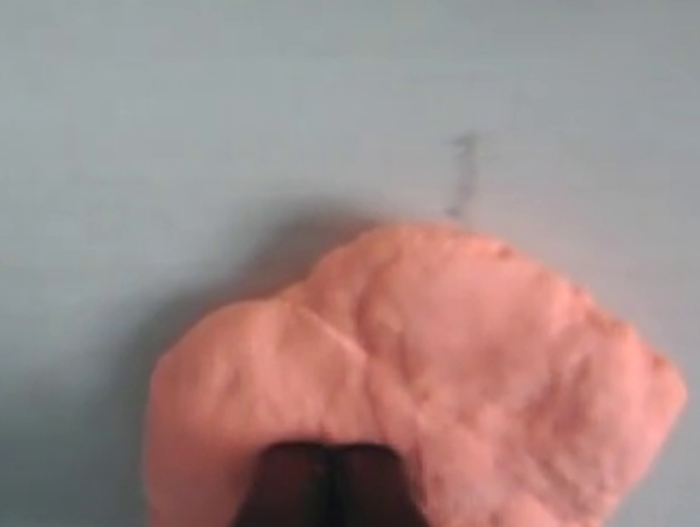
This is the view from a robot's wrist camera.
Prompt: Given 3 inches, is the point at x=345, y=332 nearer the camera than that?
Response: no

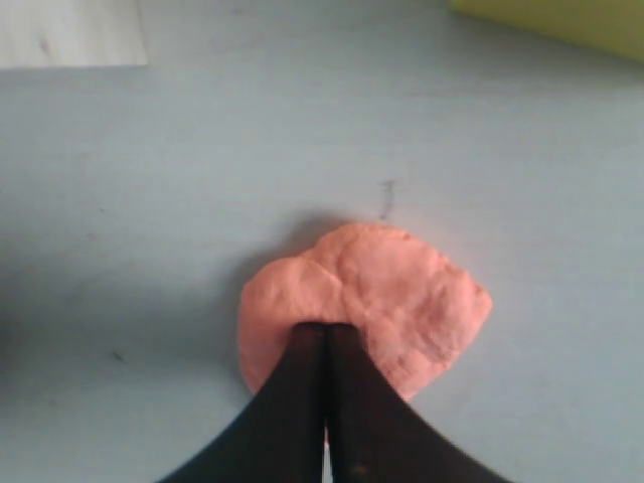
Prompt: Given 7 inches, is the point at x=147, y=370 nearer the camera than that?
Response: yes

